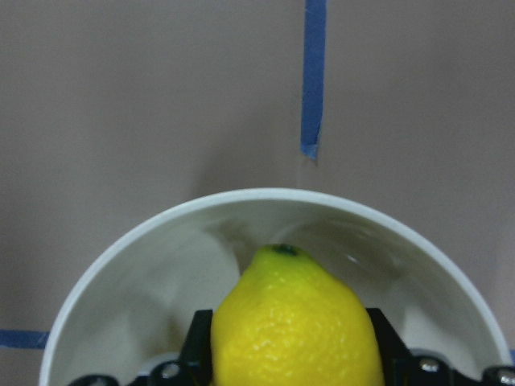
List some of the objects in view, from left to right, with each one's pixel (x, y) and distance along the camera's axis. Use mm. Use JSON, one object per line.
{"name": "blue tape strip", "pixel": [9, 338], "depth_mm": 198}
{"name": "white bowl", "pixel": [137, 302], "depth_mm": 156}
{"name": "blue tape strip", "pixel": [308, 72], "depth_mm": 176}

